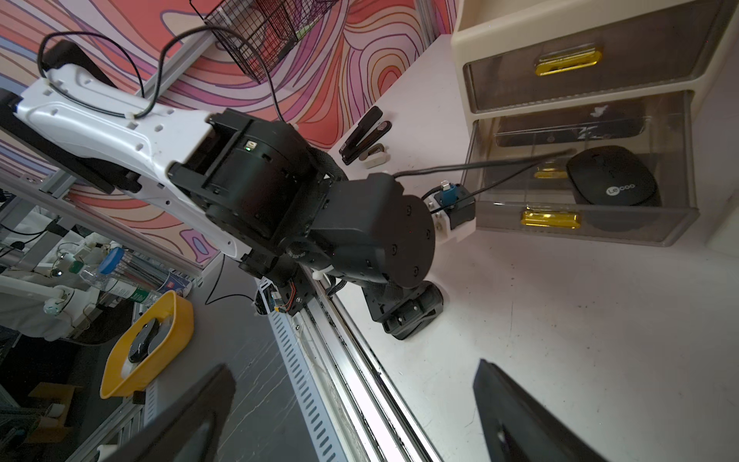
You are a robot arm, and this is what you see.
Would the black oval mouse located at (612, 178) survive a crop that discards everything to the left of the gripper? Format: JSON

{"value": "yes"}

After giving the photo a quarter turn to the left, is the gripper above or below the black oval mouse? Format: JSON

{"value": "below"}

